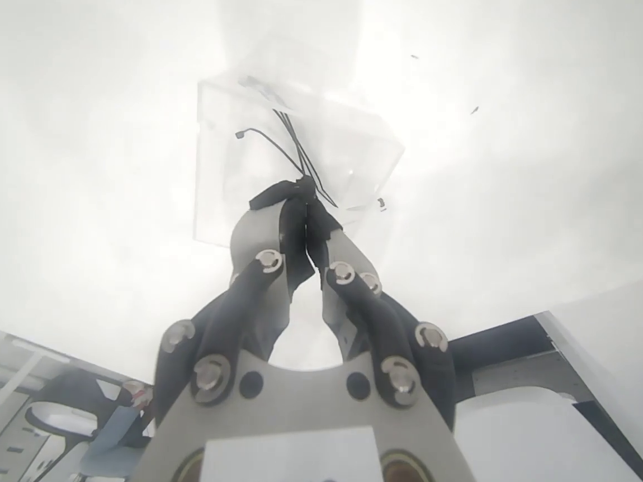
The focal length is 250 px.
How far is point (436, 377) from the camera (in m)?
0.07
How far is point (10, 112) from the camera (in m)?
0.16
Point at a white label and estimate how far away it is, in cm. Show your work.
Position in the image: (329, 467)
Opposite edges: (202, 466), (379, 466)
Span in pixels = 379 - 202 = 177 px
Actual span: about 3.4 cm
Distance from the camera = focal length * actual span / span in pixels = 250 * 3.4 / 177 = 4.8 cm
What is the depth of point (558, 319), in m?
0.46
